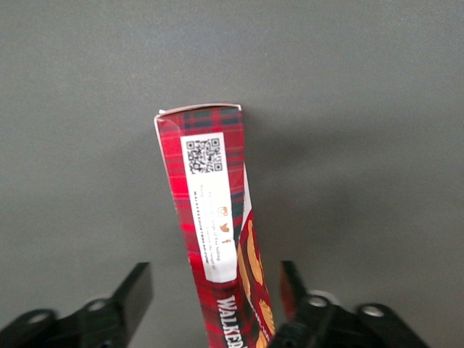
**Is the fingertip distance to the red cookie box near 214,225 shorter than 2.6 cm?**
No

